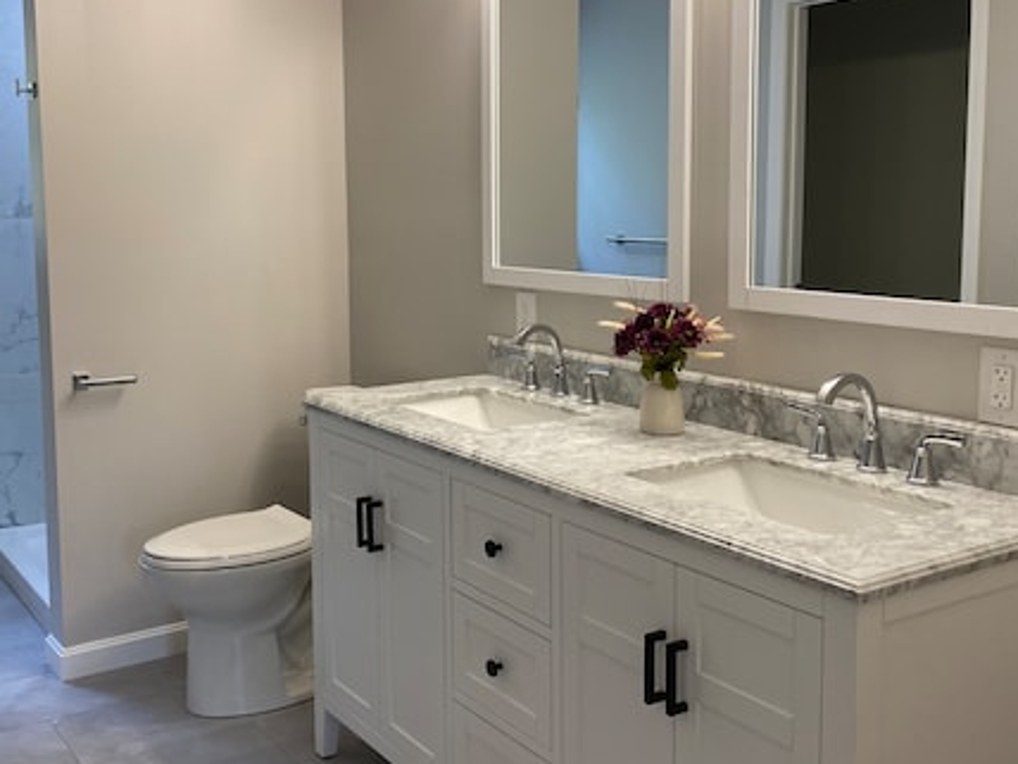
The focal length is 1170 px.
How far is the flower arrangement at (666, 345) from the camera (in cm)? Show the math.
Endpoints: (611, 338), (733, 338)
Real span ≈ 23.9 cm
Apparent span = 733 - 611 = 122 px
Distance from the camera = focal length * real span / apparent span = 1170 * 23.9 / 122 = 229.2 cm
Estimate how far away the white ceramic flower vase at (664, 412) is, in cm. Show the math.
Endpoints: (657, 382), (658, 436)
Real span ≈ 10.8 cm
Apparent span = sqrt((658 - 657)^2 + (436 - 382)^2) = 54 px
Distance from the camera = focal length * real span / apparent span = 1170 * 10.8 / 54 = 234.0 cm
